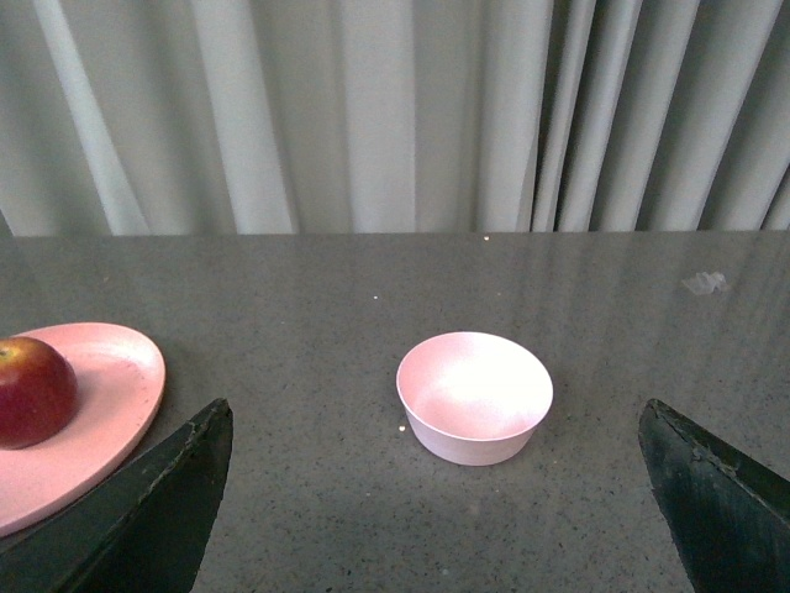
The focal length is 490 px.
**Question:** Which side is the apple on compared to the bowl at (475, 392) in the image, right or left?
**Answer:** left

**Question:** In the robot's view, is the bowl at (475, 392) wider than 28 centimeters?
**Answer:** no

